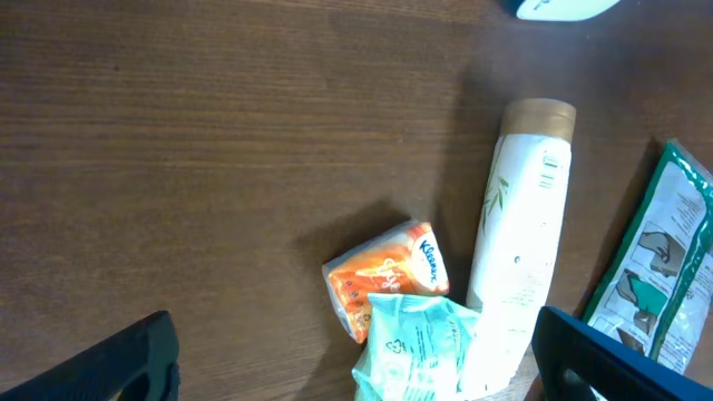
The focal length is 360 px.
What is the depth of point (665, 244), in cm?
31.6
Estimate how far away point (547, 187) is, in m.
0.242
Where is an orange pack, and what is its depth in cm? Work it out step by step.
Position in the image: (394, 263)
Endpoints: (334, 307), (439, 252)
Size in pixels = sqrt((439 - 334)^2 + (307 - 252)^2) = 119 px
Actual size: about 7.6 cm
Distance = focal length * actual size / size in pixels = 360 * 7.6 / 119 = 23.0 cm
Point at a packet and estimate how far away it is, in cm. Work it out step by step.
Position in the image: (407, 369)
Endpoints: (367, 346), (466, 352)
Size in pixels = sqrt((466 - 367)^2 + (352 - 346)^2) = 99 px
Actual size: about 6.4 cm
Distance = focal length * actual size / size in pixels = 360 * 6.4 / 99 = 23.3 cm
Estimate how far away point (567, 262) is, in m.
0.308
